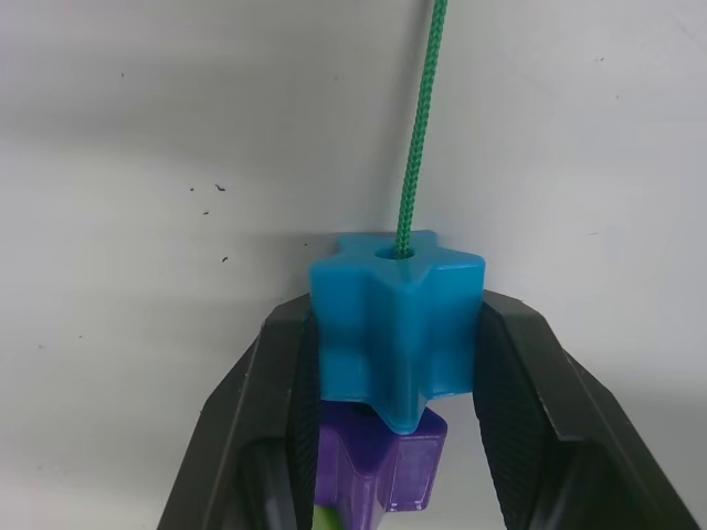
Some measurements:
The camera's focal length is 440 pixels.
[request] How wide is the blue block at (396,319), for grasping purposes?
[reply] About 30 mm, judging by the image.
[request] distance from the blue block at (396,319) to the purple star block at (373,472)?
[reply] approx 40 mm
[request] camera to the purple star block at (373,472) distance pls
[reply] Estimated at 93 mm.
